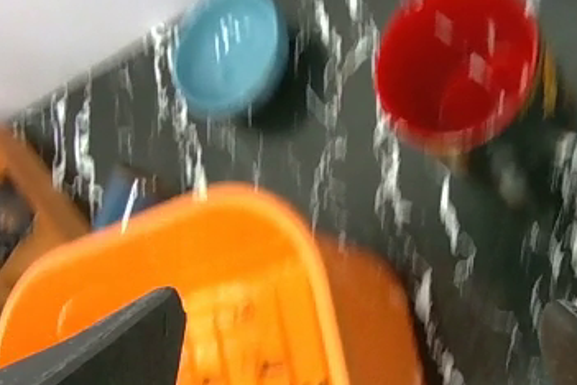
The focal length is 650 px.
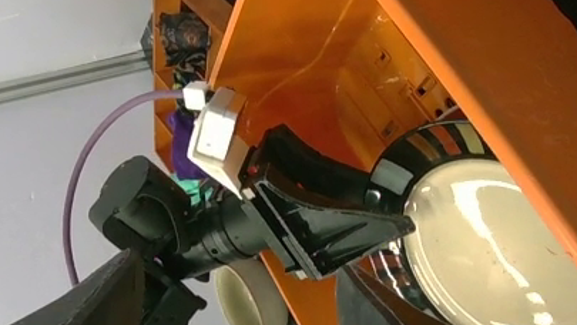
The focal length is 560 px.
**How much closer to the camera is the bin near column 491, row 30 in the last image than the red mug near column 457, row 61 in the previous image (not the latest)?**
5.9 inches

